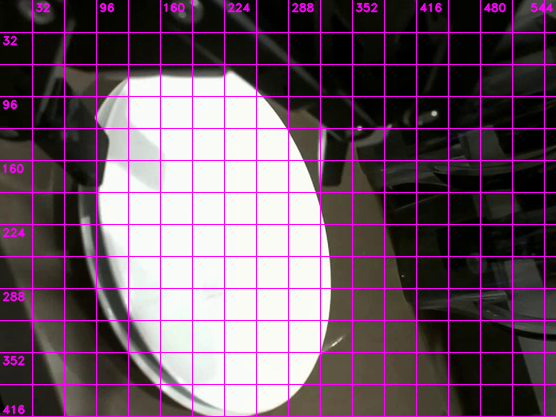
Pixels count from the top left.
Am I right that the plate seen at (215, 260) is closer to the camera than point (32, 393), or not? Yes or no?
No
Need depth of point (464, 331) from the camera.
70.0 cm
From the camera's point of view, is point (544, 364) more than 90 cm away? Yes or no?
No
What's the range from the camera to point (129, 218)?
18.0 cm
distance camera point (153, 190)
19.7 cm
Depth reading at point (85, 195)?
17.1 cm
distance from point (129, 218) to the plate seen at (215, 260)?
6.1 cm
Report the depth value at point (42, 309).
16.2 cm
